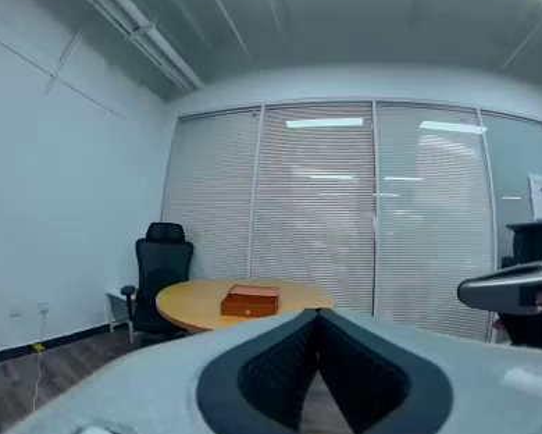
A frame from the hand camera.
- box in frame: yes
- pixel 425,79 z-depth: 4.7 feet
